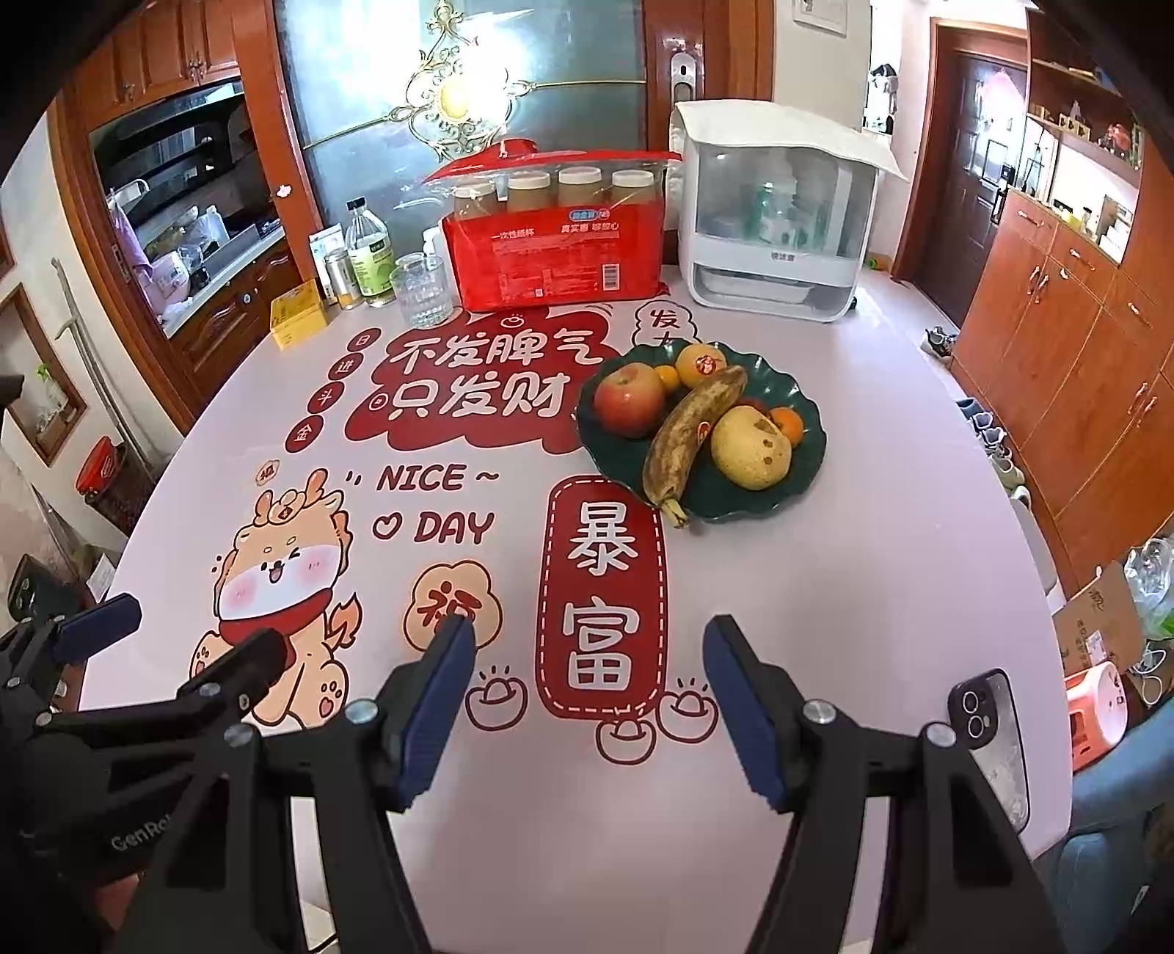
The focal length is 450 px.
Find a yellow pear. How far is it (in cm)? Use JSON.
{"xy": [749, 448], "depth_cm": 33.5}
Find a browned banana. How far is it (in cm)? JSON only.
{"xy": [690, 434], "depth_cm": 34.5}
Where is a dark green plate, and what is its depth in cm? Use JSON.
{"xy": [804, 470], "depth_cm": 35.7}
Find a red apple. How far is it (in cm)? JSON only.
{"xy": [628, 401], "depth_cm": 38.1}
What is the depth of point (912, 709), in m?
0.25
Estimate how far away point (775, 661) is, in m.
0.29
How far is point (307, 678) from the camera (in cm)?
29.3
